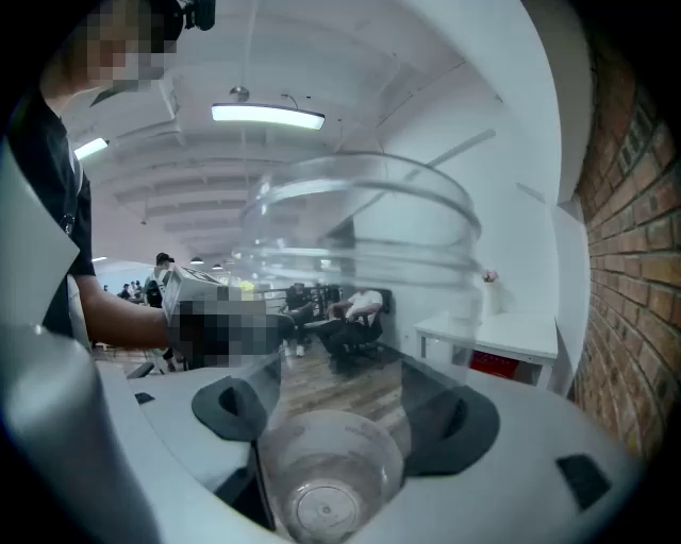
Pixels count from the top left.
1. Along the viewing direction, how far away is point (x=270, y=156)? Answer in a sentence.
I'd say 2.31m.
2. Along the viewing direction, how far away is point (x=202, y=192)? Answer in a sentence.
I'd say 3.03m.
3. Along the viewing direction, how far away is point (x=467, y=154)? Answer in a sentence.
I'd say 0.95m.
